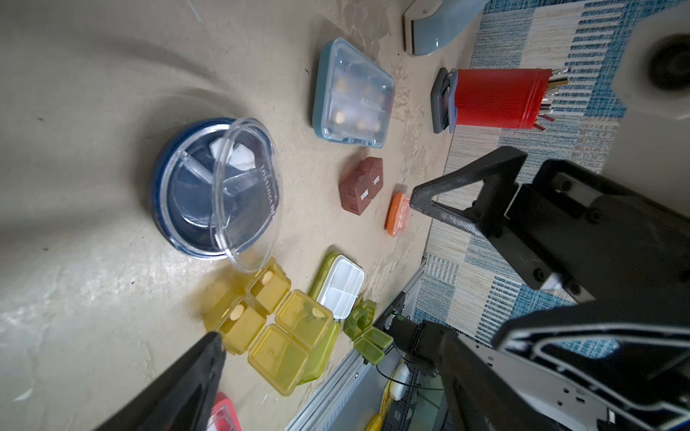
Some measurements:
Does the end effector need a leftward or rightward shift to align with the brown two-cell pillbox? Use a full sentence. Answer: From the hand's current position, the brown two-cell pillbox is to the right.
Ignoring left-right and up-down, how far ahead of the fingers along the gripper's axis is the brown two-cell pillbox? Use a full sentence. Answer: Only counting the approach direction, the brown two-cell pillbox is forward of the fingertip plane by 16.3 centimeters.
